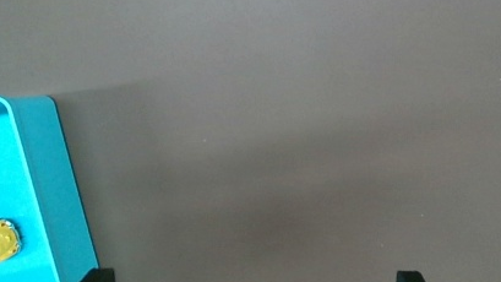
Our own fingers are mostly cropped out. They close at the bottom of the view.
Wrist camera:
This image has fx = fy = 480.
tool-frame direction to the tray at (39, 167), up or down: Down.
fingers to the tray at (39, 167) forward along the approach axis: 29.6 centimetres.
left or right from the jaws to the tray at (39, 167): Left.
